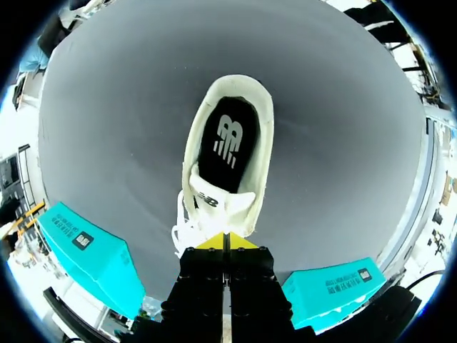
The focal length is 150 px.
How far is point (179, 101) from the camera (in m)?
0.19
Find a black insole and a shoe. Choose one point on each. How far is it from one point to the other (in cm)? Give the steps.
Black insole: pixel (230, 131), depth ~ 16.8 cm
Shoe: pixel (229, 146), depth ~ 17.4 cm
Difference in the image plane ~ 1.6 cm
Depth difference = 17.4 - 16.8 = 0.6 cm
Total distance = sqrt(difference in the image plane**2 + depth difference**2) = sqrt(1.6**2 + 0.6**2) = 1.7 cm
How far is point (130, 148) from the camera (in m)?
0.21
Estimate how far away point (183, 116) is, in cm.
19.9
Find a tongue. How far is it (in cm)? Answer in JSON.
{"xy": [218, 204], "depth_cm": 11.4}
